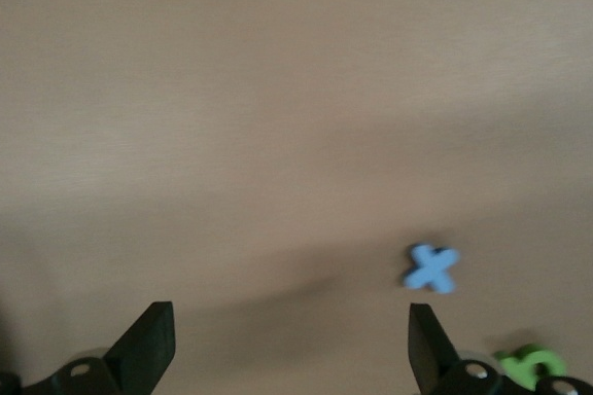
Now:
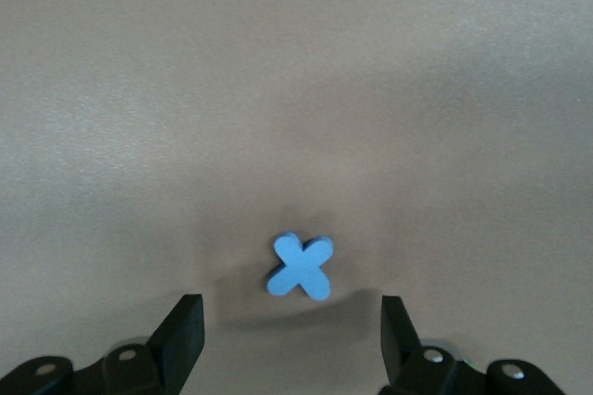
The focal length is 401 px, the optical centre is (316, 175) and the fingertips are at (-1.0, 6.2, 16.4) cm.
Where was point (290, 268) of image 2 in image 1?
[424, 269]
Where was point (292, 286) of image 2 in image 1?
[424, 282]
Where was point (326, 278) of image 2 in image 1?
[449, 277]
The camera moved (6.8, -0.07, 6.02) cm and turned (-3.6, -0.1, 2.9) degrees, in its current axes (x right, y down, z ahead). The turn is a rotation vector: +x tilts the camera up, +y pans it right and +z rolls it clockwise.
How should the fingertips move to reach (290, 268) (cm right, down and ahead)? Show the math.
Same point in image 1: (424, 269)
Lens distortion: small
With the camera's turn undone = (424, 269) rotated by (3.6, 0.1, -2.9) degrees = (427, 237)
Disparity in x = 427 - 290 = 137 px
Pixels from centre = 427 - 316 = 111 px
Depth = (focal length × move right - pixels from centre × move ahead) / disparity = (401 × 6.8 - 111 × 6.02) / 137 = (2726.8 - 668.22) / 137 = 2058.58 / 137 = 15.0 cm
Right of the camera = (x - centre x) × depth / focal length = (290 - 316) × 15.0 / 401 = -1.0 cm
Down from the camera = (y - centre y) × depth / focal length = (268 - 175) × 15.0 / 401 = 3.5 cm
From the fingertips = (right, down, depth) - fingertips = (-1.0, 3.5, 15.0) - (-1.0, 6.2, 16.4) = (0.0, -2.7, -1.4) cm
Between the fingers? no
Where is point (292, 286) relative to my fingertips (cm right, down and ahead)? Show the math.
Same point in image 1: (424, 282)
Lens distortion: small
With the camera's turn undone = (424, 282) rotated by (3.6, 0.1, -2.9) degrees = (428, 250)
Disparity in x = 428 - 292 = 136 px
Pixels from centre = 428 - 316 = 112 px
Depth = (focal length × move right - pixels from centre × move ahead) / disparity = (401 × 6.8 - 112 × 6.02) / 136 = (2726.8 - 674.24) / 136 = 2052.56 / 136 = 15.1 cm
Right of the camera = (x - centre x) × depth / focal length = (292 - 316) × 15.1 / 401 = -0.9 cm
Down from the camera = (y - centre y) × depth / focal length = (286 - 175) × 15.1 / 401 = 4.2 cm
From the fingertips = (right, down, depth) - fingertips = (-0.9, 4.2, 15.1) - (-1.0, 6.2, 16.4) = (0.1, -2.0, -1.3) cm
Between the fingers? no
